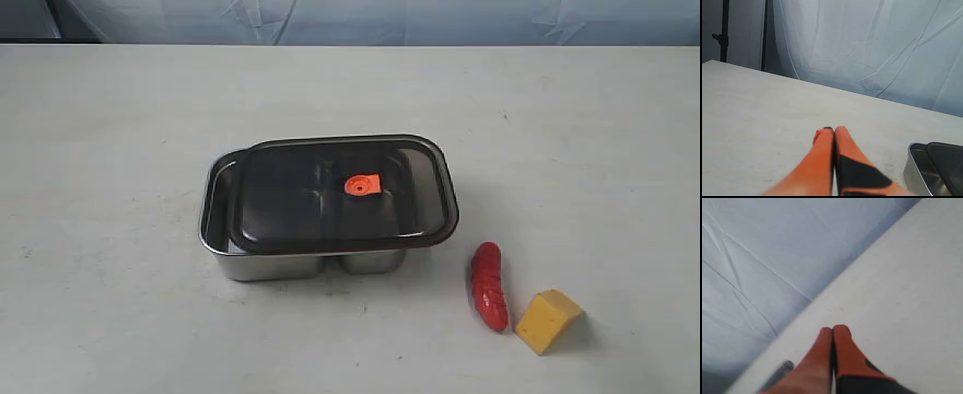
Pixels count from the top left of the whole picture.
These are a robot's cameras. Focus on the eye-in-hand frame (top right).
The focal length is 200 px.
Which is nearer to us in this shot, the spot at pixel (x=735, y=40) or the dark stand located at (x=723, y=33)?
dark stand located at (x=723, y=33)
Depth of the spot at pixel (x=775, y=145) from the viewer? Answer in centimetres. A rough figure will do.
40
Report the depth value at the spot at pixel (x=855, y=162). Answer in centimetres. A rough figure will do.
8
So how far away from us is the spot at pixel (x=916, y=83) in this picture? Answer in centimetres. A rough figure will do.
74
